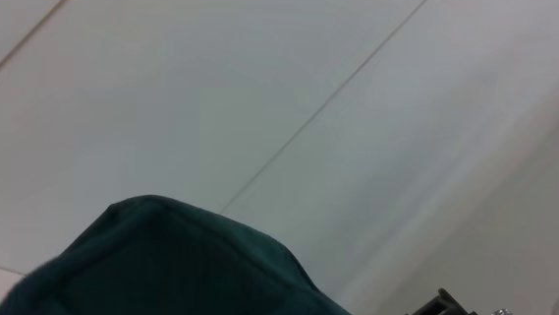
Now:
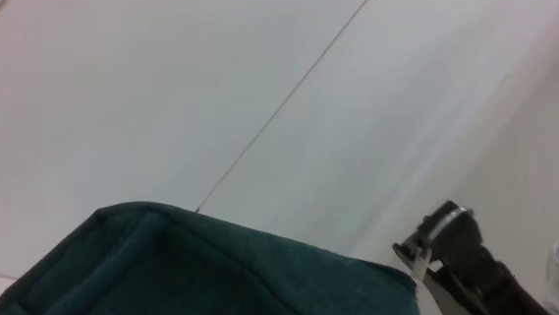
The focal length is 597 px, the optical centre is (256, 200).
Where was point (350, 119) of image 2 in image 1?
[363, 149]
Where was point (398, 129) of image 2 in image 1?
[410, 162]
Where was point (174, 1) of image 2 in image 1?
[206, 26]
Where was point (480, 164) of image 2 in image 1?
[489, 203]
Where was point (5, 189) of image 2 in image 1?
[29, 191]
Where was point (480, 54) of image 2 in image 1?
[497, 95]
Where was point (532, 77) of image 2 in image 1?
[547, 121]
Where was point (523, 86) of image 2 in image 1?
[537, 129]
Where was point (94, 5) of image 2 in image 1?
[131, 25]
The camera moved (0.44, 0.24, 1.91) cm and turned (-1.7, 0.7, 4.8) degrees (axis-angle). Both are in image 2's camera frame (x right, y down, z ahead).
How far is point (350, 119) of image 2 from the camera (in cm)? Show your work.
Same point in image 1: (363, 149)
Lens distortion: small
With the camera's turn undone = (363, 149) rotated by (1.7, -0.7, -4.8) degrees = (350, 123)
Disparity in y = 123 − 119 = 4 px, too small to triangulate
Estimated depth ≈ 88.1 cm
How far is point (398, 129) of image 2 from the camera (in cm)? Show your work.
Same point in image 1: (410, 162)
Lens distortion: small
With the camera's turn undone = (410, 162) rotated by (1.7, -0.7, -4.8) degrees = (398, 132)
Disparity in y = 132 − 129 = 3 px, too small to triangulate
Estimated depth ≈ 106.2 cm
